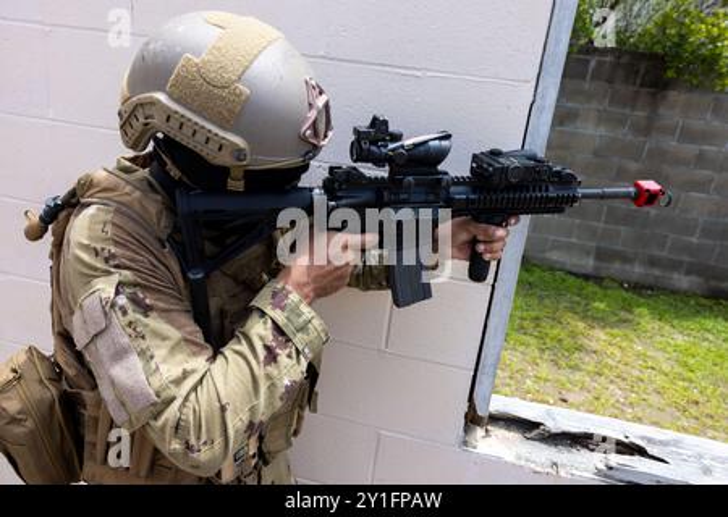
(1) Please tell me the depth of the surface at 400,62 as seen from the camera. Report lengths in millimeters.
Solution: Approximately 1493 millimeters.
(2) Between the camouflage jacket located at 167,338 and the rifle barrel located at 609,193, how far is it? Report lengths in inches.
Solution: Looks like 30.8 inches.
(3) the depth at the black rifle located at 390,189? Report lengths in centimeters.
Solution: It's roughly 133.7 centimeters from the lens.
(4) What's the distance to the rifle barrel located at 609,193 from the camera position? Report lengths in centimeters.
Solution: Depth: 139.4 centimeters.
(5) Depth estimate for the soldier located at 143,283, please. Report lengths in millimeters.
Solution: 1193 millimeters or so.
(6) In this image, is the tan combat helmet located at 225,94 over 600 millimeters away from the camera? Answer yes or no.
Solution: Yes
